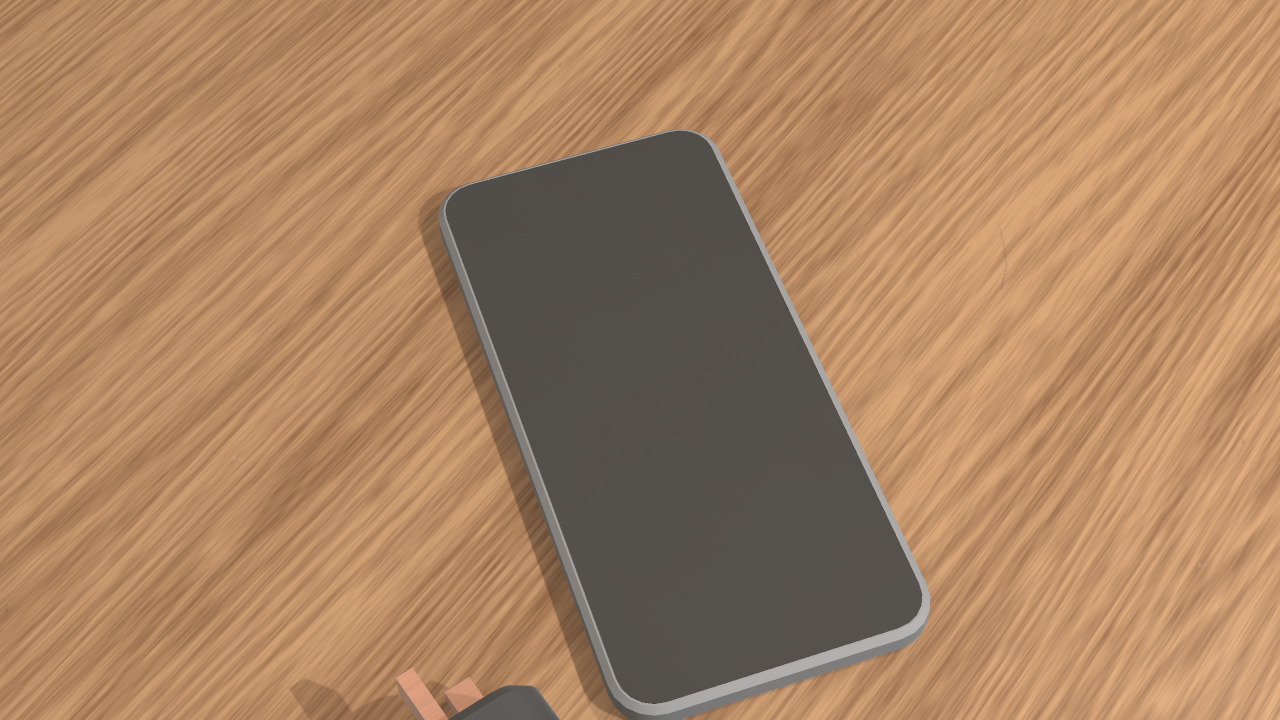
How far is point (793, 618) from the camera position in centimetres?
44.2

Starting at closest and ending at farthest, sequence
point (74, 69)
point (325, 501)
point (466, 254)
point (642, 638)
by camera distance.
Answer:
point (642, 638)
point (325, 501)
point (466, 254)
point (74, 69)

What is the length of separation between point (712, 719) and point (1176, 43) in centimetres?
23.8

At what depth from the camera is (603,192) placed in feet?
1.675

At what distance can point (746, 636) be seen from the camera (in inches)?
17.32

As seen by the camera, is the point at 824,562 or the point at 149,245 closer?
the point at 824,562

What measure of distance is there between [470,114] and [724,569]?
15.6cm

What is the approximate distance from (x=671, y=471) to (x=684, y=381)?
0.083ft

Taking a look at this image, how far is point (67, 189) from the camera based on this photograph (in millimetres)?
522

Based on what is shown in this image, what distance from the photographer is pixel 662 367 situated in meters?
0.480

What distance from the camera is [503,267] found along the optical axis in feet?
1.631

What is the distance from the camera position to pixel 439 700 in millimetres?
441

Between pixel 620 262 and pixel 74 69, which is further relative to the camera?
pixel 74 69

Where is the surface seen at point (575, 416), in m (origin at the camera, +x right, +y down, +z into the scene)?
(-0.015, 0.013, 0.472)

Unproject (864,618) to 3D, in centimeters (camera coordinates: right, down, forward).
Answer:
(4.9, 5.7, 44.2)

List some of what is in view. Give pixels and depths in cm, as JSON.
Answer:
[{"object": "phone", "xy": [678, 428], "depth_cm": 47.0}]

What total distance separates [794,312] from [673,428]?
4.5 cm

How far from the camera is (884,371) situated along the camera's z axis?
0.489 metres
